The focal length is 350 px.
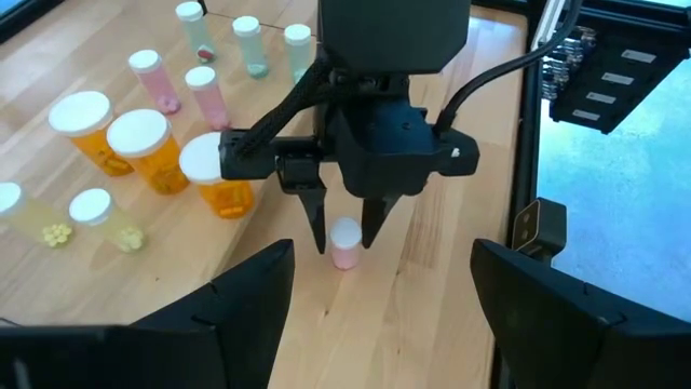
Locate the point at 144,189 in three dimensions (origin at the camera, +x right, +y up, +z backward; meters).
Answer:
(-0.191, 0.008, -0.324)

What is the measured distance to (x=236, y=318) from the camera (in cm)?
6.7

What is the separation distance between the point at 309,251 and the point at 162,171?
0.148 metres

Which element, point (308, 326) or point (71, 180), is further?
point (71, 180)

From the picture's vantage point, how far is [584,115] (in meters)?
0.648

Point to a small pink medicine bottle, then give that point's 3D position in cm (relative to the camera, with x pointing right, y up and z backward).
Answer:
(344, 242), at (-0.3, -3.5, -28.1)

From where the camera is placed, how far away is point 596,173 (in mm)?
1385

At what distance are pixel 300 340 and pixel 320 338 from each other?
0.054ft

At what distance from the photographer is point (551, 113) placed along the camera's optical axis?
680 millimetres

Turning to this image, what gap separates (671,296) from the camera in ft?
3.681

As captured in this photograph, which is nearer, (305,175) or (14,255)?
(305,175)

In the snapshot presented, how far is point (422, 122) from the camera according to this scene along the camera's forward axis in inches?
7.51

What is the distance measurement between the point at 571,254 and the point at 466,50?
99.0cm

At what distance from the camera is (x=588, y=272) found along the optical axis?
1.159 m

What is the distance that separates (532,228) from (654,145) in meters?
1.650

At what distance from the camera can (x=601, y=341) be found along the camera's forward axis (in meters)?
0.057

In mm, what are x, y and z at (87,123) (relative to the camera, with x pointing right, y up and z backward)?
(-209, 60, -278)

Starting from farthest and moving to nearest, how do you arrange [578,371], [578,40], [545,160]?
1. [545,160]
2. [578,40]
3. [578,371]
